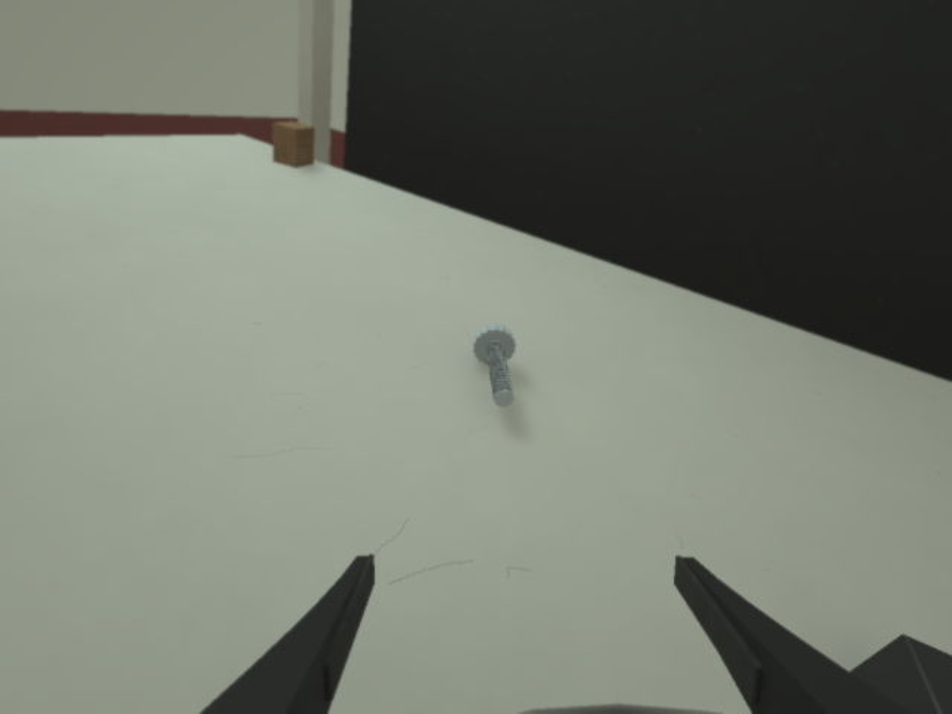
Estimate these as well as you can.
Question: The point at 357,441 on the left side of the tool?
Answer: yep

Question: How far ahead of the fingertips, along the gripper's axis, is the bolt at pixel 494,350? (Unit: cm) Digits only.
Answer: 14.2

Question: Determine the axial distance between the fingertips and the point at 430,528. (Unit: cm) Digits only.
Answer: 5.2

